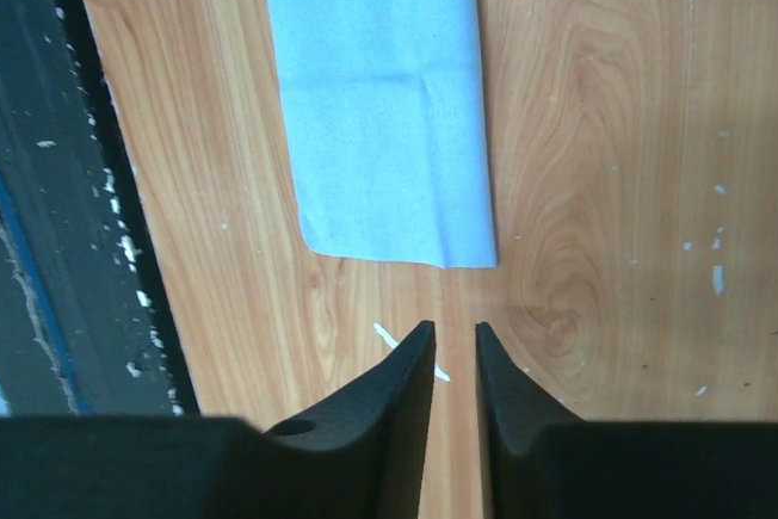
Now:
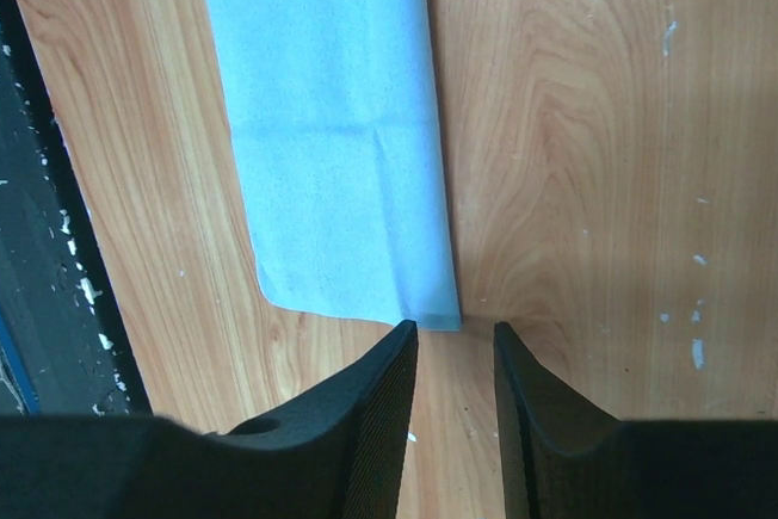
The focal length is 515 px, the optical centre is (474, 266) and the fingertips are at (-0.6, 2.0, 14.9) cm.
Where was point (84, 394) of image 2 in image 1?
[118, 353]
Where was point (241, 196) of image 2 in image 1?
[287, 146]
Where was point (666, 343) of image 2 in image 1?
[688, 270]
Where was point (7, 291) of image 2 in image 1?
[47, 252]
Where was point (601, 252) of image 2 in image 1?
[630, 186]
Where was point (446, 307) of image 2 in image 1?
[484, 245]
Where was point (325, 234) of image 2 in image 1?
[368, 179]
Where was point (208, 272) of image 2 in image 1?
[250, 223]
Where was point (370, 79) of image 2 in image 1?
[418, 28]
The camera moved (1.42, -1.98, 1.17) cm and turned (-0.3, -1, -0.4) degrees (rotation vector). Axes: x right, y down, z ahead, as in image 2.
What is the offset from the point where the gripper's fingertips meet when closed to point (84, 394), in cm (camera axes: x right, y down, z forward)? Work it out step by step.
Same point in image 1: (118, 353)
Lens distortion: small
Without the rotation = (118, 353) rotated by (0.3, 1, 0.4) degrees = (131, 347)
Shift in x = 131 - 84 = 47 px
Pixels from centre = 131 - 474 = -343 px
Depth = (focal length · move right - pixels from centre · move ahead) / shift = (515 · 1.42 - (-343) · 1.17) / 47 = (731.3 - (-401.31)) / 47 = 1132.61 / 47 = 24.1 cm
Right of the camera ≈ -18.5 cm
Down from the camera ≈ 6.0 cm
From the fingertips = (right, down, depth) - fingertips = (-18.5, 6.0, 24.1) - (-0.6, 2.0, 14.9) = (-17.9, 4.0, 9.2) cm
Is that point where the fingertips would close? no
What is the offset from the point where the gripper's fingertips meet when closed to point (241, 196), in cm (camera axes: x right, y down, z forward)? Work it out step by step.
Same point in image 1: (287, 146)
Lens distortion: small
Without the rotation = (287, 146) rotated by (0.3, 1, 0.4) degrees = (298, 143)
Shift in x = 298 - 241 = 57 px
Pixels from centre = 298 - 474 = -176 px
Depth = (focal length · move right - pixels from centre · move ahead) / shift = (515 · 1.42 - (-176) · 1.17) / 57 = (731.3 - (-205.92)) / 57 = 937.22 / 57 = 16.4 cm
Right of the camera = (x - centre x) · depth / focal length = (241 - 474) · 16.4 / 515 = -7.4 cm
Down from the camera = (y - centre y) · depth / focal length = (196 - 266) · 16.4 / 515 = -2.2 cm
From the fingertips = (right, down, depth) - fingertips = (-7.4, -2.2, 16.4) - (-0.6, 2.0, 14.9) = (-6.8, -4.2, 1.5) cm
Is that point where the fingertips would close? no
